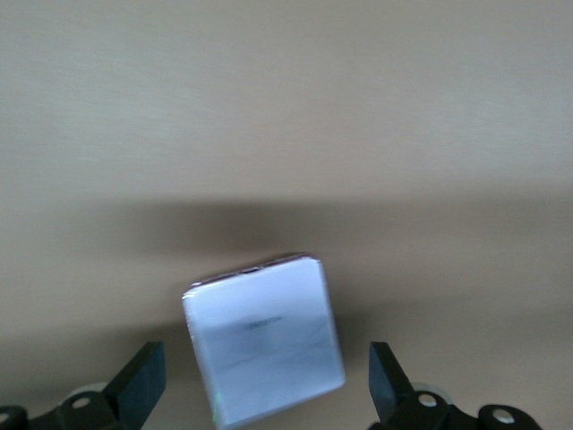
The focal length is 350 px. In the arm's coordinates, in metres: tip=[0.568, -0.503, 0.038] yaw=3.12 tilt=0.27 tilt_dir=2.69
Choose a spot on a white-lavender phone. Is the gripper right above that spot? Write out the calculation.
White-lavender phone: at (266, 339)
Where the gripper would land: (267, 350)
Gap right in the picture ≈ 0.000 m
Gap up in the picture ≈ 0.006 m
Picture right, in the arm's axes = (cos(yaw), sin(yaw)) = (cos(3.12), sin(3.12)) = (-1.000, 0.022)
Picture up, in the arm's axes = (-sin(yaw), cos(yaw)) = (-0.022, -1.000)
Move = gap right × picture right + gap up × picture up = 0.000 × (-1.000, 0.022) + 0.006 × (-0.022, -1.000) = (0.000, -0.006) m
Target = tip + move = (0.568, -0.503) + (0.000, -0.006) = (0.568, -0.509) m
Distance to move = √(0.000² + (-0.006)²) = 0.006 m
Lined up (within 0.02 m)? 0.006 < 0.02, so yes
